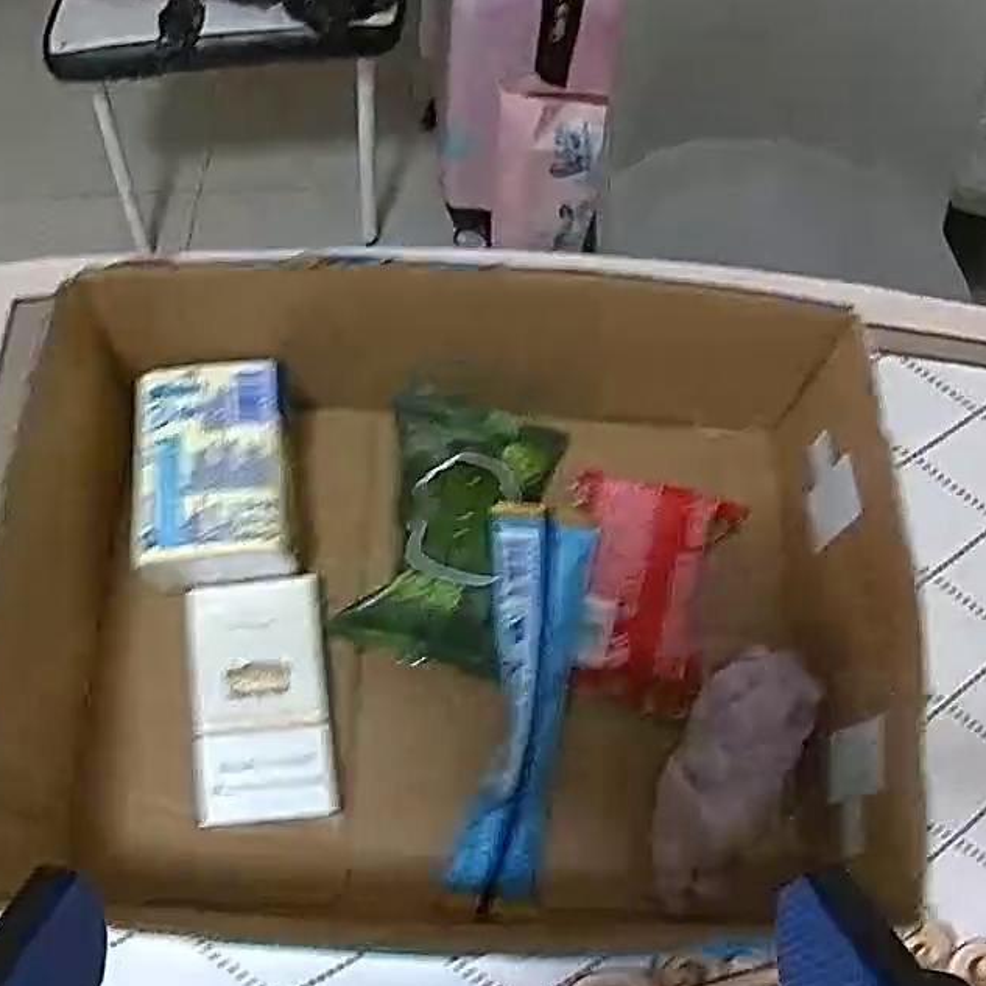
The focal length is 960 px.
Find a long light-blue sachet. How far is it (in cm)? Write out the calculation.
Position in the image: (519, 717)
Opposite edges: (499, 897), (549, 514)
Span in the image = √((549 − 499)² + (897 − 514)²) = 386 px
Real span ≈ 16.0 cm
Depth = focal length × real span / span in the image = 960 × 16.0 / 386 = 39.8 cm
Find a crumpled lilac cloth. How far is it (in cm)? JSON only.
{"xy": [734, 771], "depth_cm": 36.2}
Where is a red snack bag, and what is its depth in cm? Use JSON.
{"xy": [648, 584], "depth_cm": 40.2}
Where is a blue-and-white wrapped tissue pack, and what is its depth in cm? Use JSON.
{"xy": [212, 468], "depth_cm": 39.4}
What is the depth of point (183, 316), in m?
0.388
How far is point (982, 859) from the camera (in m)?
0.407
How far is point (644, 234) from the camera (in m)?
0.857
